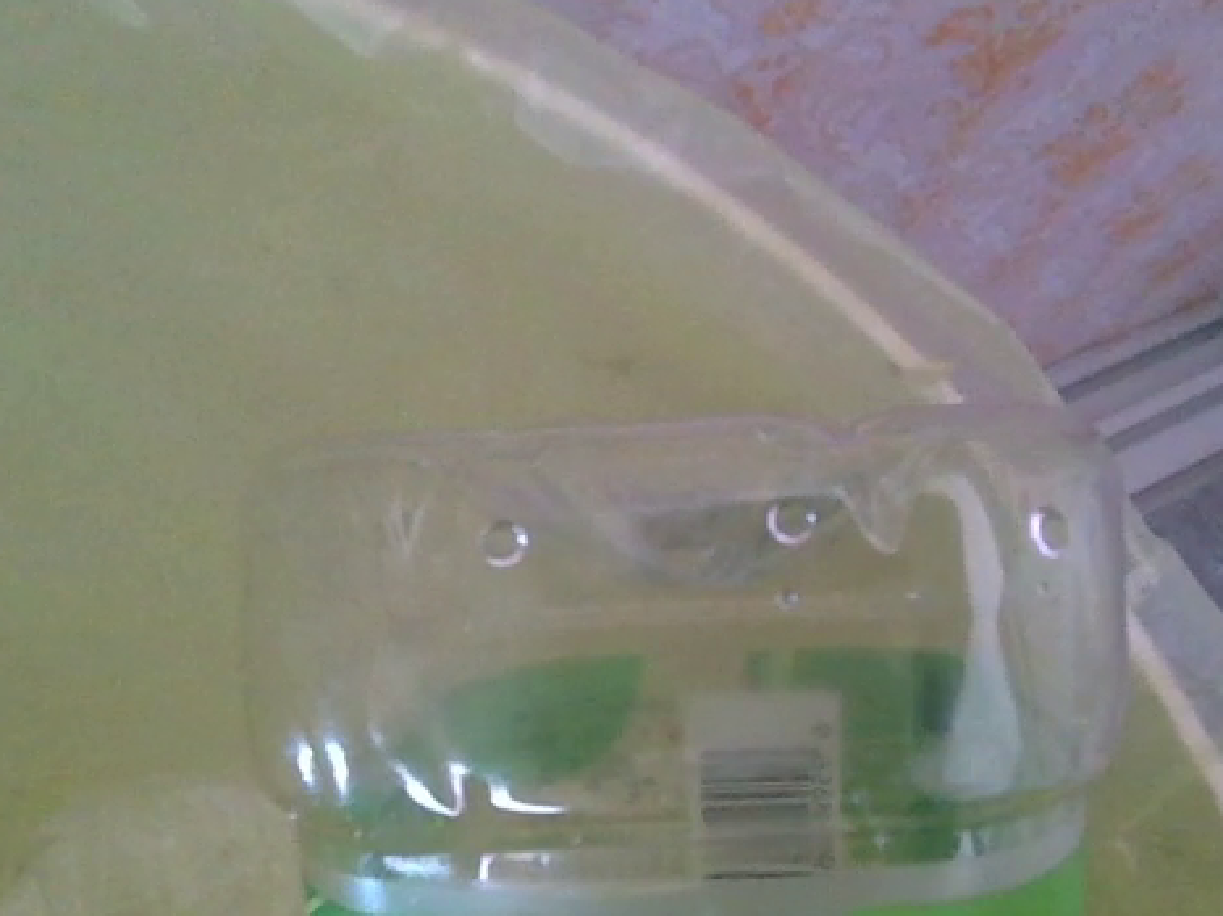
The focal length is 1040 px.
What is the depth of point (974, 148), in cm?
27.9
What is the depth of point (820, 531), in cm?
6.3
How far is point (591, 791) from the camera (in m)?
0.059
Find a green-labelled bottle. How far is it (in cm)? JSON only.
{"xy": [683, 673], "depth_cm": 6.1}
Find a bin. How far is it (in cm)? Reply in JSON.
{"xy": [122, 355], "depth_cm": 13.8}
